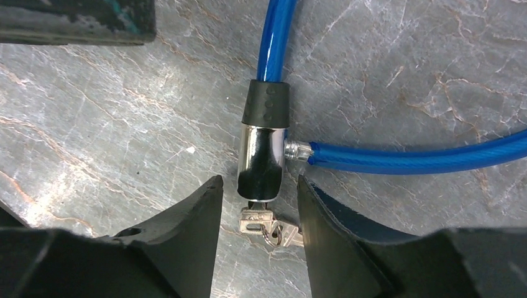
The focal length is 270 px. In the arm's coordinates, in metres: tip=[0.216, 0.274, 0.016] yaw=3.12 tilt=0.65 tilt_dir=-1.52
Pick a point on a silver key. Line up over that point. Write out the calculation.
Silver key: pixel (282, 226)
Where the gripper would land: (260, 180)
Offset right in the image ≈ 0.013 m
Offset up in the image ≈ -0.032 m
Image right, in the arm's axes = (cos(yaw), sin(yaw)) = (cos(3.12), sin(3.12)) = (-1.000, 0.022)
Image up, in the arm's axes = (-sin(yaw), cos(yaw)) = (-0.022, -1.000)
Move = offset right · image right + offset up · image up = 0.013 · (-1.000, 0.022) + (-0.032) · (-0.022, -1.000) = (-0.012, 0.032) m
New position = tip + move = (0.216, 0.274) + (-0.012, 0.032) = (0.204, 0.306) m
Distance to move = √((-0.012)² + 0.032²) = 0.034 m
Lined up already (within 0.02 m)? 0.034 ≥ 0.02, so no
